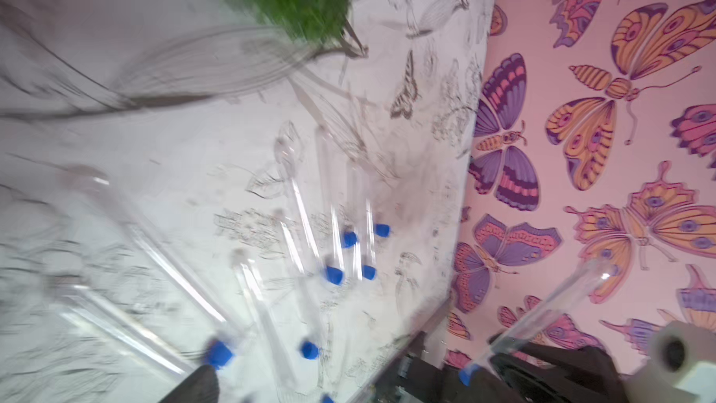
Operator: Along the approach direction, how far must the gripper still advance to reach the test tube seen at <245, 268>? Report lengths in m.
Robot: 0.114
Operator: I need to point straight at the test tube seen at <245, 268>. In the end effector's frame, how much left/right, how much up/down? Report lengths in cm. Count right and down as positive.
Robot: -7.9, 3.2
